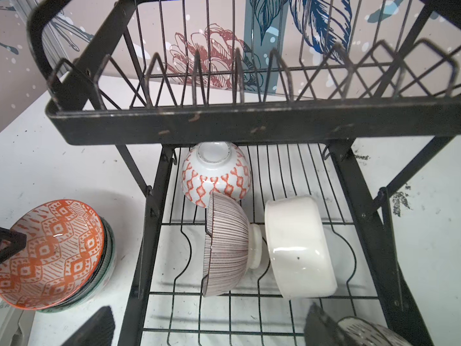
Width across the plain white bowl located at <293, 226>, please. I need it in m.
0.053 m
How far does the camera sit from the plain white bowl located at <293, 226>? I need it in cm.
21.6 cm
